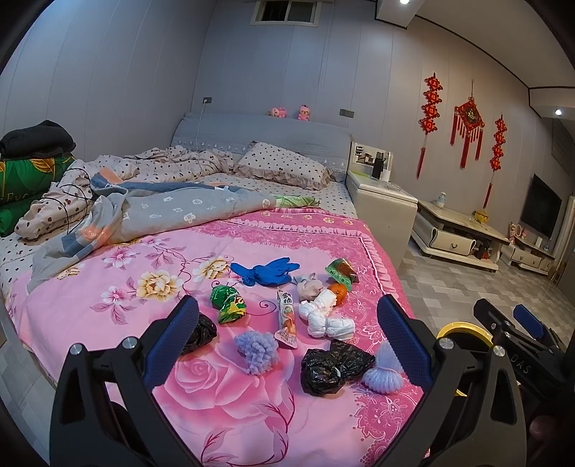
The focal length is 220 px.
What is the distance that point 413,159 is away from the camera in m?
2.19

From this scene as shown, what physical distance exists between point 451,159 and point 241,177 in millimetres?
2468

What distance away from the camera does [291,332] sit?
33.8 centimetres

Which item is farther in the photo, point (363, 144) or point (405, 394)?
point (363, 144)

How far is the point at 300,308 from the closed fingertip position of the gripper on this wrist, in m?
0.27

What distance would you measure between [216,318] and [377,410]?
0.988 feet

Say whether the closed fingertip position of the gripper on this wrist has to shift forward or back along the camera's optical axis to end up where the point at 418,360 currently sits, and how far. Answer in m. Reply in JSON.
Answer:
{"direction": "back", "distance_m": 0.065}

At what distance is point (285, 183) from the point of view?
1.76 meters

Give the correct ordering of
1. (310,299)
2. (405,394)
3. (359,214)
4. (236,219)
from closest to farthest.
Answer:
(405,394), (310,299), (236,219), (359,214)

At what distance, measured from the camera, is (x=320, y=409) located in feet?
0.69

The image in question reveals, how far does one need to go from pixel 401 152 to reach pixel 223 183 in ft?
6.54

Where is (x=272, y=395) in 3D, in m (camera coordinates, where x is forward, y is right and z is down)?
(0.228, -0.021, 0.209)

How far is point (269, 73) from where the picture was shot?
2.08m

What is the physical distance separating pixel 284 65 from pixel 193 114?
1.25 metres

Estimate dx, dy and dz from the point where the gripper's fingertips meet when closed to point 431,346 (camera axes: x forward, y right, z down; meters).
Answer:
(-0.066, 0.056, 0.009)

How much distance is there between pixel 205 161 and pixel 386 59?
7.617ft

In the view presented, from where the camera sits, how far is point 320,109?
2.18 m

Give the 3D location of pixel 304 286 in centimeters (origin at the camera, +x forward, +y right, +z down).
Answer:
(44.6, 3.2, 10.9)

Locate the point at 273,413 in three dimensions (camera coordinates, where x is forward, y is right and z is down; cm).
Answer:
(20.0, -1.8, 21.7)

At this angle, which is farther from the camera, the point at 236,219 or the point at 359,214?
the point at 359,214

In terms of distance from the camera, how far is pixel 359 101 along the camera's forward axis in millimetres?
2063

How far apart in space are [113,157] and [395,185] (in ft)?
7.23

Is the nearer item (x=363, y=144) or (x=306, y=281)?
(x=306, y=281)

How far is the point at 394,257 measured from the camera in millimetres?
1466

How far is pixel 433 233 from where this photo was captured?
184.7cm

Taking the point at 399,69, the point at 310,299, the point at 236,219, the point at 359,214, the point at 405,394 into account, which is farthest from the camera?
the point at 399,69

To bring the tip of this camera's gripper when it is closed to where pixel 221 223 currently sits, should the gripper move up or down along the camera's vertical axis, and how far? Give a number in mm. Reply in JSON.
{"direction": "up", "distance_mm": 71}
